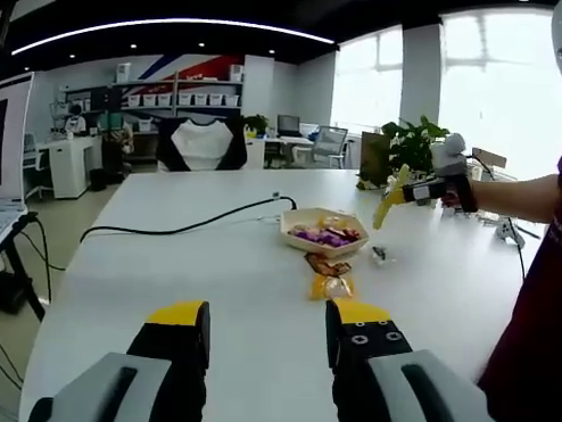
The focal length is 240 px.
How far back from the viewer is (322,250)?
1.502 ft

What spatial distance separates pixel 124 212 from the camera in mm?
560

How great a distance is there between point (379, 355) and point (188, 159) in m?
1.18

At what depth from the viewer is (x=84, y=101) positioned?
10.606 ft

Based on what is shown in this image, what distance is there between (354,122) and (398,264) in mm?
3593

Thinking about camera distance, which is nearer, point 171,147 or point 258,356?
point 258,356

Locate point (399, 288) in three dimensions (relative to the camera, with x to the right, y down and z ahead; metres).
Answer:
(0.217, 0.143, 0.382)

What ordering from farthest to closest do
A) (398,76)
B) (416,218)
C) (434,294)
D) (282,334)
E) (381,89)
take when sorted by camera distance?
(381,89), (398,76), (416,218), (434,294), (282,334)

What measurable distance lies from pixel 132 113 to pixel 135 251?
16.045ft

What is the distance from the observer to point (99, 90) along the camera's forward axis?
2.46 m

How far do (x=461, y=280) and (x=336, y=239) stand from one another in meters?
0.31

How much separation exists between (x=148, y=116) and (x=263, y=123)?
2686 mm

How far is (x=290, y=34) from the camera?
373.0 centimetres

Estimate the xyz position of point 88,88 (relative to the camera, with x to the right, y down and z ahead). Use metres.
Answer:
(-4.064, -2.536, 3.294)

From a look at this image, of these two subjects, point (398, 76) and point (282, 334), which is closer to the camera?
point (282, 334)

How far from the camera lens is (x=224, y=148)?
1178mm

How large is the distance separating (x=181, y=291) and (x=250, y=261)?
147 mm

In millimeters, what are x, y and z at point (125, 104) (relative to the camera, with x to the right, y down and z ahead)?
(-3164, -2148, 3761)

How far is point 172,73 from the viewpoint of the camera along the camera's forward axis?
4102 mm

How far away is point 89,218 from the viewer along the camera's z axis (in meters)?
1.91

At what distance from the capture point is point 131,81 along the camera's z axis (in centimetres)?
362.9

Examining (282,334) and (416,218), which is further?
(416,218)

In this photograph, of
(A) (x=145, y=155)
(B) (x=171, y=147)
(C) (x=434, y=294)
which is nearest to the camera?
(C) (x=434, y=294)
